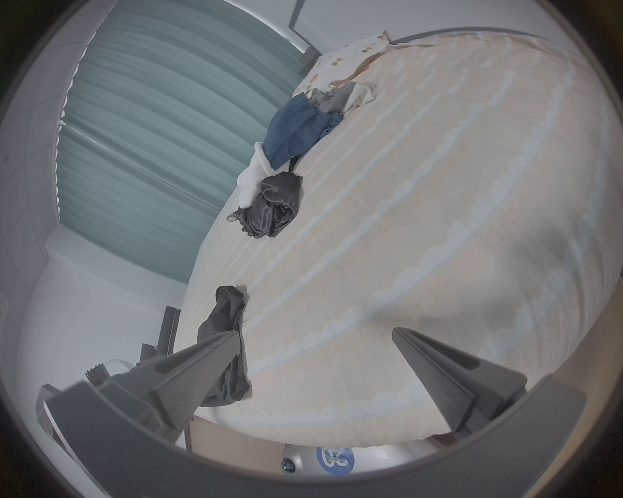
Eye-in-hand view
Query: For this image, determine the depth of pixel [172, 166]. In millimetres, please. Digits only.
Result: 1253
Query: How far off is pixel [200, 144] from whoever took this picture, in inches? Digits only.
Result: 47.6
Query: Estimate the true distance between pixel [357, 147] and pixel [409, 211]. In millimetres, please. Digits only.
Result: 172
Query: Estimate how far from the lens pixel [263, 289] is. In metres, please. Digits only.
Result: 0.284
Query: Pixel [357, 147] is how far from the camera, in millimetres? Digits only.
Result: 250
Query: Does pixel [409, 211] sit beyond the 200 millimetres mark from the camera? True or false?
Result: False
